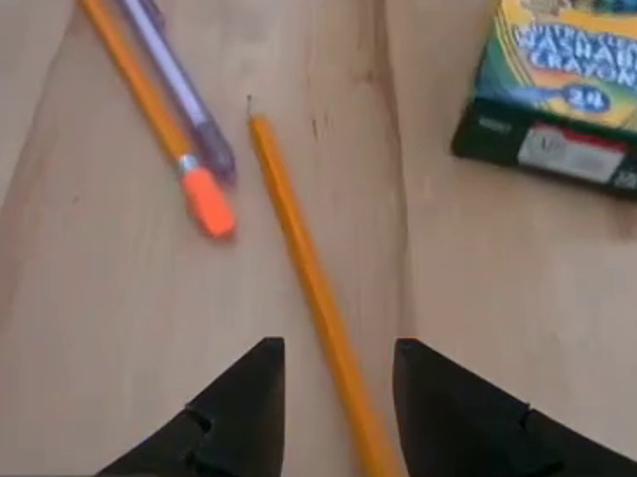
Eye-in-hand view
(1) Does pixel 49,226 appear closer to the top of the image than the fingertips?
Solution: Yes.
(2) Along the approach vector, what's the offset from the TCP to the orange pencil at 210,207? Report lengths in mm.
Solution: About 82mm.
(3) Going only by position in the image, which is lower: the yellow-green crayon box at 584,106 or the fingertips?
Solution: In the image, the fingertips appear lower than the yellow-green crayon box at 584,106.
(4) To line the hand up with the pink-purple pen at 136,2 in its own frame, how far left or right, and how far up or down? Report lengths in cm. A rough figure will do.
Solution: Move the gripper 8cm left and 8cm up.
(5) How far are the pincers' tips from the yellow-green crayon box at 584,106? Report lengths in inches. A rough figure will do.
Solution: My estimate: 5in.
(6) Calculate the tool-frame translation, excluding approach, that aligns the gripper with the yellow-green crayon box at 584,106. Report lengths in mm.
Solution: Move 82mm right and 41mm up.
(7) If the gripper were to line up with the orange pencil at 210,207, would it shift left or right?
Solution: Left, judging by the image.
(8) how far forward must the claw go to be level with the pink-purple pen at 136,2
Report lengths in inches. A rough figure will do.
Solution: 7in in the pointing direction.
